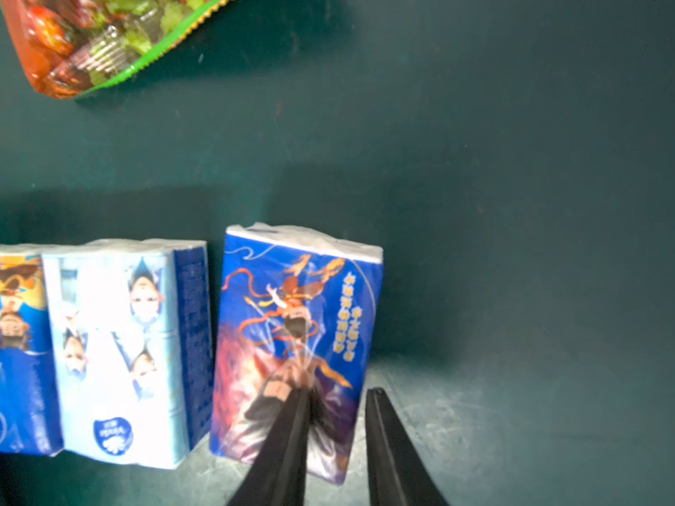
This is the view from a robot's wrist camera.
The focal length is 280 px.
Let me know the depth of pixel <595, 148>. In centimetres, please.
10.1
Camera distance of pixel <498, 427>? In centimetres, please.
11.2
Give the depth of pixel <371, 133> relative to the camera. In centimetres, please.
10.9
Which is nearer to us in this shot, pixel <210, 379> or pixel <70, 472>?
pixel <210, 379>
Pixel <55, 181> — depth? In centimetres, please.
12.7
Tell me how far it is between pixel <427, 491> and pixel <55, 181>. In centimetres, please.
18.2
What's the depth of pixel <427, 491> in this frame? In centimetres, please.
5.8
